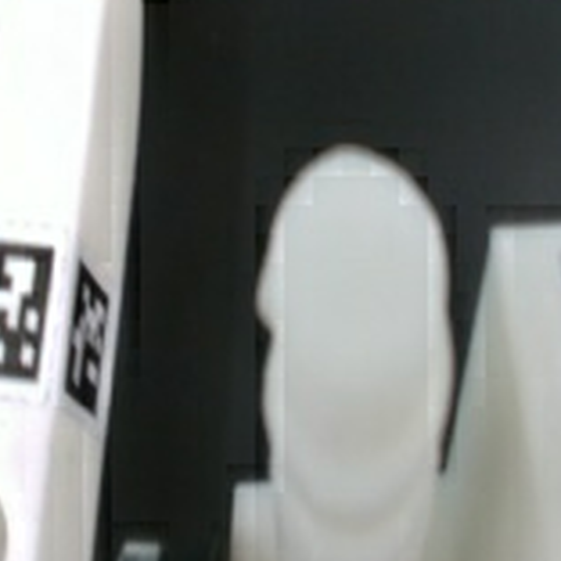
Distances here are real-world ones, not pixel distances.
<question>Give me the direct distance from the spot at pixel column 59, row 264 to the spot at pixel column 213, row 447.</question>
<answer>5.0 centimeters.</answer>
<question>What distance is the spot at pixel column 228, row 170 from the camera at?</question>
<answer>18.1 centimeters.</answer>
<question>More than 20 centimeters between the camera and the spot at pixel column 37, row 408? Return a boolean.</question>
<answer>False</answer>
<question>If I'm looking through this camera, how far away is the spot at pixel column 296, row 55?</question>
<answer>18.6 centimeters.</answer>
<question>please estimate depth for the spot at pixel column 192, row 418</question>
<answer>16.8 centimeters.</answer>
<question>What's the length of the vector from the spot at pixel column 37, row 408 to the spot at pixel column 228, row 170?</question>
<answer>6.8 centimeters.</answer>
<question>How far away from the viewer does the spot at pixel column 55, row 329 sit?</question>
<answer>14.7 centimeters.</answer>
